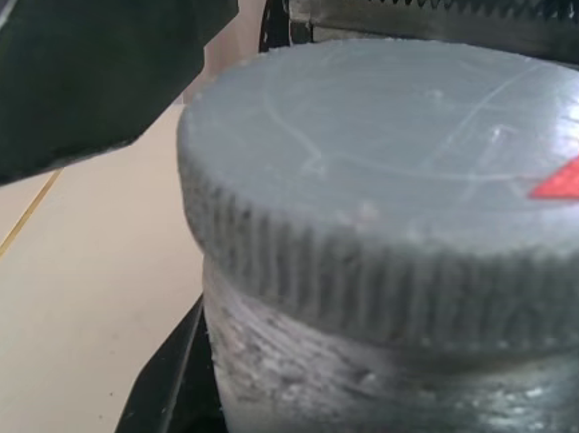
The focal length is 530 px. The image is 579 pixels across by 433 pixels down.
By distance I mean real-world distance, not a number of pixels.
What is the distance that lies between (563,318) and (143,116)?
0.06m

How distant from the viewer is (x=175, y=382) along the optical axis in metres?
0.07

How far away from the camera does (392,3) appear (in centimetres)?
9.6

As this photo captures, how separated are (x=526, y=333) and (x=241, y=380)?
0.03 m

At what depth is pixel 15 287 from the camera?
13.75 inches

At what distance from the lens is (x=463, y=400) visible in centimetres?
5.4

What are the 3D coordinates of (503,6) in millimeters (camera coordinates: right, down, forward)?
(37, -37, 90)

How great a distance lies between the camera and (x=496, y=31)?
3.54 inches

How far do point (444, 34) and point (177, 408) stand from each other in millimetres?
76

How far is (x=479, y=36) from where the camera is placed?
0.09 m

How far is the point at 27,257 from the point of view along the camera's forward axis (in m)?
0.38

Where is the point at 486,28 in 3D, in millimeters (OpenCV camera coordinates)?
(34, -33, 91)

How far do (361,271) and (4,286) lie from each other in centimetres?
36.0

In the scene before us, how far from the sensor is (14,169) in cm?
6.0

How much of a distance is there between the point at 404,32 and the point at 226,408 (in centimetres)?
7.2

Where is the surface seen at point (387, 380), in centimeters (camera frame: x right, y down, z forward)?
(1.0, 1.7, 5.4)

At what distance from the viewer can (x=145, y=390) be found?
6.5cm

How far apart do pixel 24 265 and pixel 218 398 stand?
35.2 cm
